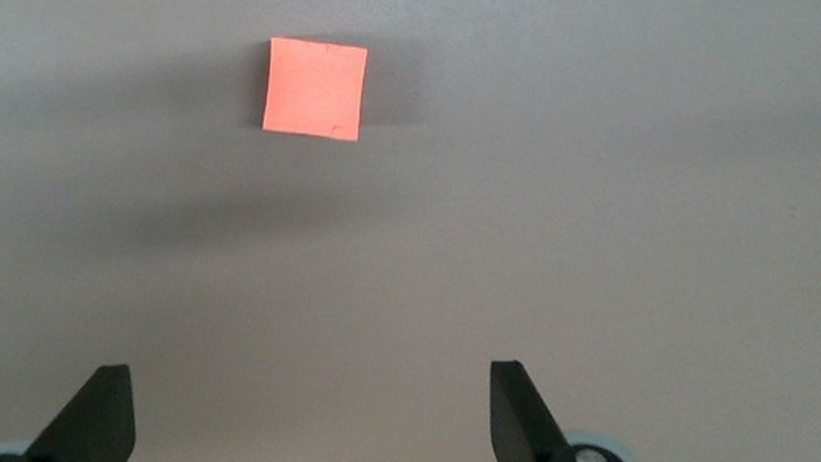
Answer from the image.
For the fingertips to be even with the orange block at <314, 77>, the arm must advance 25.0cm.
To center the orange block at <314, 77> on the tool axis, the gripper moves 1.2cm left and 8.0cm up.
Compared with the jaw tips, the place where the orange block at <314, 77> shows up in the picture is higher.
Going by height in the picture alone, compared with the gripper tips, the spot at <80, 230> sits higher.
